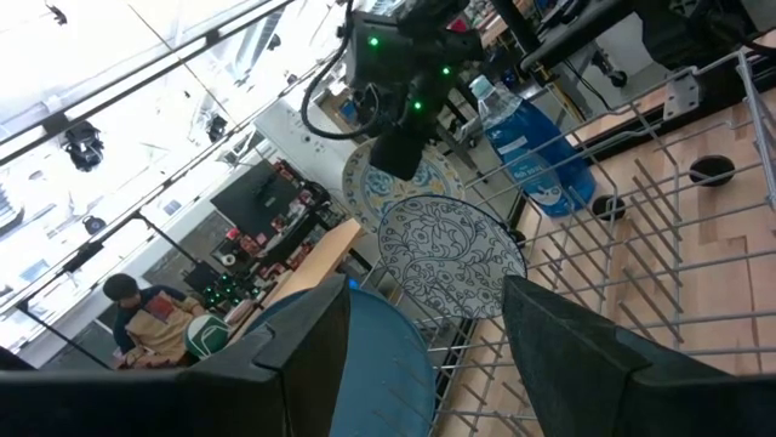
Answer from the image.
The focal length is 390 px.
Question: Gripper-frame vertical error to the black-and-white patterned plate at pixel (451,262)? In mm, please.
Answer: down: 182 mm

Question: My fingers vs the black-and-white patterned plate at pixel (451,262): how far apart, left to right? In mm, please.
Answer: right: 71 mm

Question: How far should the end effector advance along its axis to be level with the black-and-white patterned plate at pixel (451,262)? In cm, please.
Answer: 39.4 cm

